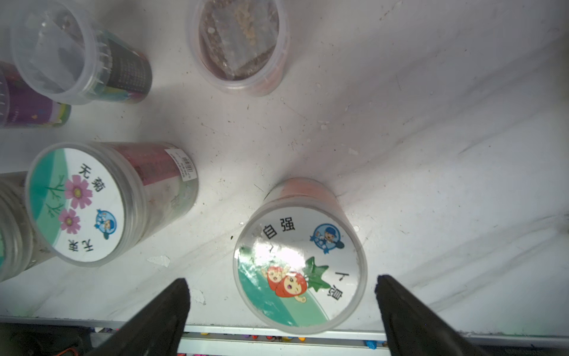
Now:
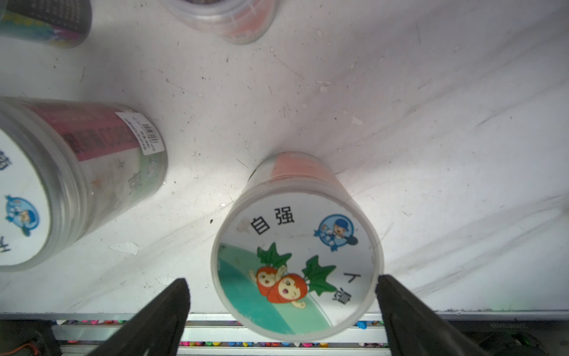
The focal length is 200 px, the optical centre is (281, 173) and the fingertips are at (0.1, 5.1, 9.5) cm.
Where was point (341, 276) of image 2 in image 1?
[333, 274]
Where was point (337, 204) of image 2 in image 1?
[326, 216]
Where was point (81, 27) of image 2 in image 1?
[144, 89]
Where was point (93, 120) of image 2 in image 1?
[151, 155]
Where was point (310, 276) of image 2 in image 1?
[309, 274]
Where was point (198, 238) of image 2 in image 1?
[220, 253]
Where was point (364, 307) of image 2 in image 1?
[355, 303]
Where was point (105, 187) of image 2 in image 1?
[157, 205]
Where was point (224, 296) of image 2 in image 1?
[242, 290]
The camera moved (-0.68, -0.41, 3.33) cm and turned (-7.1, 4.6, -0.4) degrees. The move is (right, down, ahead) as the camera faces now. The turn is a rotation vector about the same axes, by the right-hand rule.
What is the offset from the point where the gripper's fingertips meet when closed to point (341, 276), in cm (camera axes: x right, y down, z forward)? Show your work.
Match in image 1: (333, 274)
Lens distortion: small
Without the rotation = (333, 274) rotated by (7.1, -4.6, 0.4) degrees = (313, 243)
Disparity in y = 243 − 276 = -33 px
Pixels from centre = 243 − 173 = 70 px
Depth = (focal length × move down − pixels from centre × move ahead) ÷ disparity = (200 × (-0.41) − 70 × 3.33) ÷ (-33) = (-82 − 233.1) ÷ (-33) = -315.1 ÷ (-33) = 9.5 cm
Right of the camera ≈ 2.9 cm
Down from the camera ≈ 4.6 cm
From the fingertips = (right, down, depth) − fingertips = (2.9, 4.6, 9.5) − (0.1, 5.1, 9.5) = (2.8, -0.5, 0.0) cm
Would the fingertips close on that exact spot? maybe
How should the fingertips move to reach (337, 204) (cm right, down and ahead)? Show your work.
Match in image 1: (326, 216)
Lens distortion: small
Without the rotation = (326, 216) rotated by (7.1, -4.6, 0.4) degrees = (309, 190)
Disparity in x = 309 − 337 = -28 px
Pixels from centre = 309 − 281 = 28 px
Depth = (focal length × move right − pixels from centre × move ahead) ÷ disparity = (200 × (-0.68) − 28 × 3.33) ÷ (-28) = (-136 − 93.24) ÷ (-28) = -229.24 ÷ (-28) = 8.2 cm
Right of the camera = (x − centre x) × depth ÷ focal length = (337 − 281) × 8.2 ÷ 200 = 2.3 cm
Down from the camera = (y − centre y) × depth ÷ focal length = (204 − 173) × 8.2 ÷ 200 = 1.3 cm
From the fingertips = (right, down, depth) − fingertips = (2.3, 1.3, 8.2) − (0.1, 5.1, 9.5) = (2.2, -3.8, -1.3) cm
Would the fingertips close on that exact spot? no
